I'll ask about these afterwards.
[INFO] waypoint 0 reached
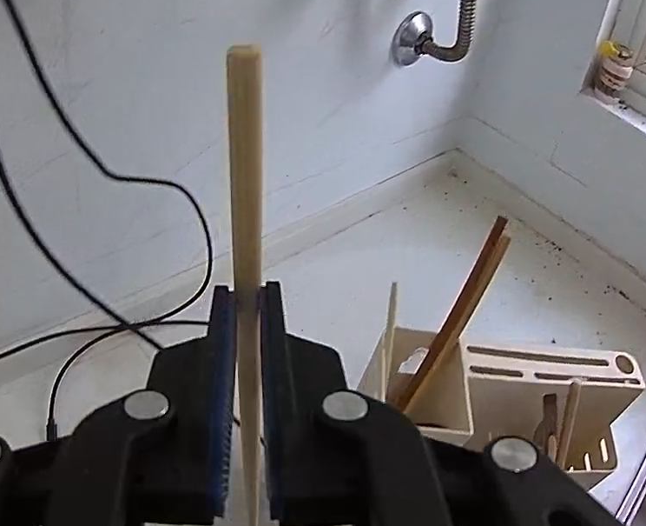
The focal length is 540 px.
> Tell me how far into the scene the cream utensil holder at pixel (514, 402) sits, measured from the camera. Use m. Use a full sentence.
The distance from the camera to the cream utensil holder at pixel (514, 402) comes out to 0.347 m.
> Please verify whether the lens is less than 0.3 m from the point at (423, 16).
no
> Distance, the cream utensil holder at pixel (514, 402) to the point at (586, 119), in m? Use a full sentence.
The estimated distance from the point at (586, 119) to the cream utensil holder at pixel (514, 402) is 0.466 m.
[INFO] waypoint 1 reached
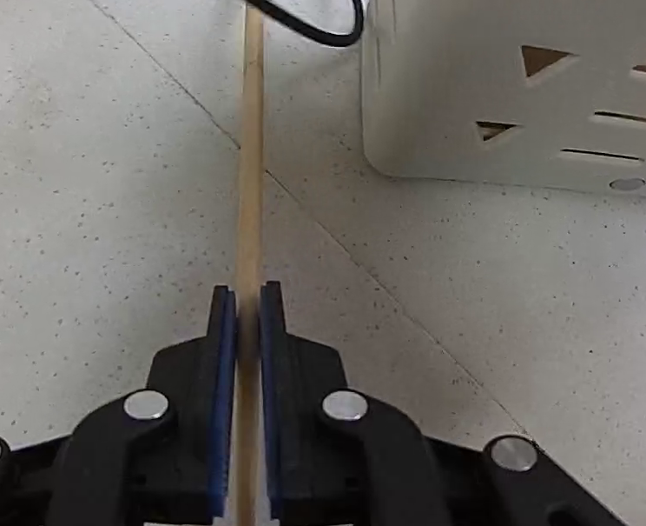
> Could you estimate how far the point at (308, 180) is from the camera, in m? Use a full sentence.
The estimated depth of the point at (308, 180) from the camera is 0.184 m.
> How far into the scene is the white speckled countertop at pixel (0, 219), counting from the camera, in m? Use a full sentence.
The camera is separated from the white speckled countertop at pixel (0, 219) by 0.168 m.
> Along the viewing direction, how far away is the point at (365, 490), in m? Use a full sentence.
From the look of it, the point at (365, 490) is 0.070 m from the camera.
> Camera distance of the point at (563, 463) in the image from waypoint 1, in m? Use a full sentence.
Relative to the camera, the point at (563, 463) in the image from waypoint 1 sits at a depth of 0.165 m.
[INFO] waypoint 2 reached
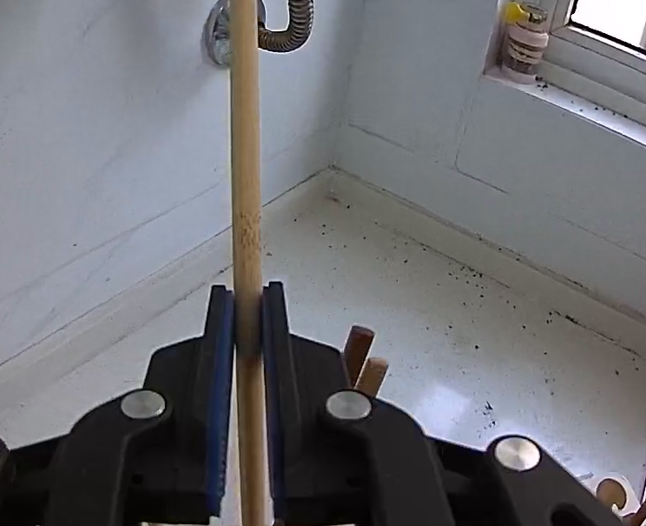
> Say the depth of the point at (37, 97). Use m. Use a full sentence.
In this image, the depth of the point at (37, 97) is roughly 0.267 m.
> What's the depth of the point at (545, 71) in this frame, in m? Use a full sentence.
Measured from the camera, the point at (545, 71) is 0.524 m away.
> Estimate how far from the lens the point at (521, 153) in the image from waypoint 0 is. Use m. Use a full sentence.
The z-distance from the camera to the point at (521, 153) in the image from waypoint 0 is 0.736 m.
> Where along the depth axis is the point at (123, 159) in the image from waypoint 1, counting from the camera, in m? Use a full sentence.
The estimated depth of the point at (123, 159) in the image from waypoint 1 from the camera is 0.180 m.
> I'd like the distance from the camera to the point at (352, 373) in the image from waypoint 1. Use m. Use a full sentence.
The z-distance from the camera to the point at (352, 373) in the image from waypoint 1 is 0.168 m.
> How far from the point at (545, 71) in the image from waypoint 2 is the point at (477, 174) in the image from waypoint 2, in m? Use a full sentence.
The 3D distance between the point at (477, 174) in the image from waypoint 2 and the point at (545, 71) in the image from waypoint 2 comes to 0.139 m.
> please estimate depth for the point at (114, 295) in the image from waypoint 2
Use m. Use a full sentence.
The camera is separated from the point at (114, 295) in the image from waypoint 2 by 0.423 m.
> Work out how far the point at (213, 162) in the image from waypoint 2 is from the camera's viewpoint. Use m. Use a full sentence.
The image puts the point at (213, 162) in the image from waypoint 2 at a depth of 0.449 m.
